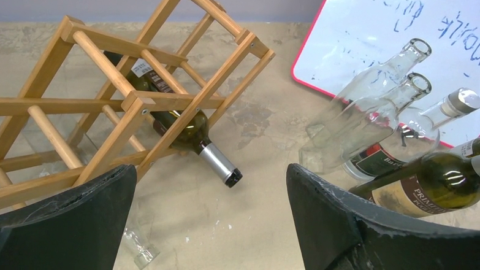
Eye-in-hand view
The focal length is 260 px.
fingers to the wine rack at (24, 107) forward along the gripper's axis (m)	0.125
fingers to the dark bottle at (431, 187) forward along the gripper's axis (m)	0.081
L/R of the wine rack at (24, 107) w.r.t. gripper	left
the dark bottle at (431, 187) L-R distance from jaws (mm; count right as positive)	268
